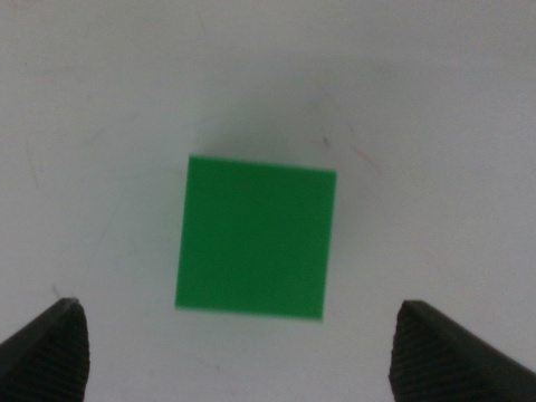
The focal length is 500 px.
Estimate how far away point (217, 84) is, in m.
0.213
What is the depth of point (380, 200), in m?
0.220
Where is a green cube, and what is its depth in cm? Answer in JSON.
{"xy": [256, 237], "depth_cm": 16.7}
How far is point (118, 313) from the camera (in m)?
0.217
